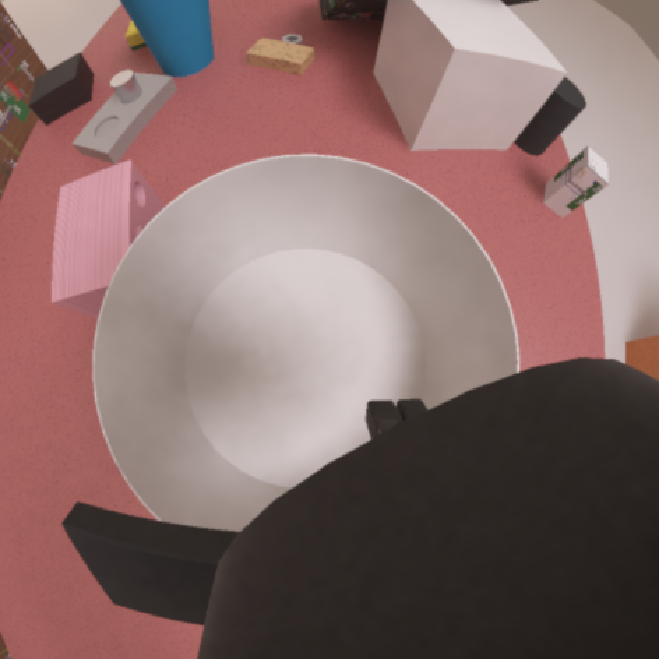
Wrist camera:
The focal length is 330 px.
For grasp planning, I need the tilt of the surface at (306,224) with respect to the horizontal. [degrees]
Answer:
74°
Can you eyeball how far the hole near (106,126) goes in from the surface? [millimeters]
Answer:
4 mm
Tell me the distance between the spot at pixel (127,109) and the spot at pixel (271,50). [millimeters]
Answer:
144 mm
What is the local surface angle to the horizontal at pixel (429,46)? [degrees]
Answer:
90°
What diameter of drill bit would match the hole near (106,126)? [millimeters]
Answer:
27 mm
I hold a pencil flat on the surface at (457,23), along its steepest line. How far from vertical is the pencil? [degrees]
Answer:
90°
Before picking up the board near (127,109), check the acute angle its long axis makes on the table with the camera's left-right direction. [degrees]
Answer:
66°
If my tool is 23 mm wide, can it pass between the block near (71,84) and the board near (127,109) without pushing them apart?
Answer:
Yes
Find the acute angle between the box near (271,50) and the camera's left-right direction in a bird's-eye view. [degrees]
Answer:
23°
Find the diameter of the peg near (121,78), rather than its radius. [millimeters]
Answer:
23 mm
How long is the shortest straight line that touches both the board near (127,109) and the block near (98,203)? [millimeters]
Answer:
59 mm
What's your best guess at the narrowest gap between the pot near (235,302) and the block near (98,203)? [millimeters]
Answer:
6 mm
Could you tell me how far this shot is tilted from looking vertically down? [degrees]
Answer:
10°
